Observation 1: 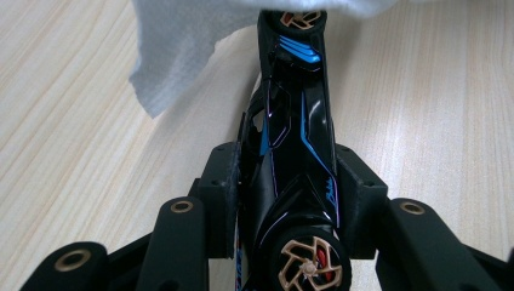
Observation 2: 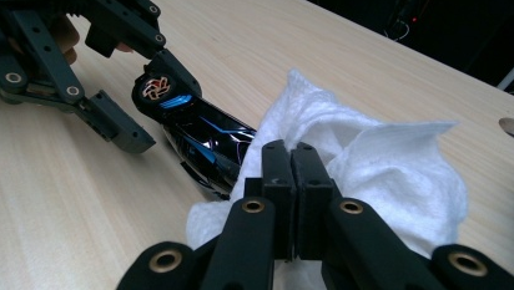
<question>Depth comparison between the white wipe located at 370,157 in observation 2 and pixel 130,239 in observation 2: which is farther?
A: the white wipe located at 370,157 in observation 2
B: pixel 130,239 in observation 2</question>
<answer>B</answer>
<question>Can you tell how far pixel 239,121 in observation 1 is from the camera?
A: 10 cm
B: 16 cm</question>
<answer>B</answer>
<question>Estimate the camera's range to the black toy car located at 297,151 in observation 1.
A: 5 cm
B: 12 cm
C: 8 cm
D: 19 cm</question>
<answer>C</answer>
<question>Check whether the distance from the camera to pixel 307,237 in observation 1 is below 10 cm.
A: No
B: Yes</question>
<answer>B</answer>
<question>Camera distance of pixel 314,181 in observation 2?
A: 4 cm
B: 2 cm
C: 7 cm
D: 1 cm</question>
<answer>C</answer>
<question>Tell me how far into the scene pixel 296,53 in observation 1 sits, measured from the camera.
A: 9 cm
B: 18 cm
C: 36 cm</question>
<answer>A</answer>
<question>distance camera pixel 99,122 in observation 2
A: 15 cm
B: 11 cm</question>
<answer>A</answer>
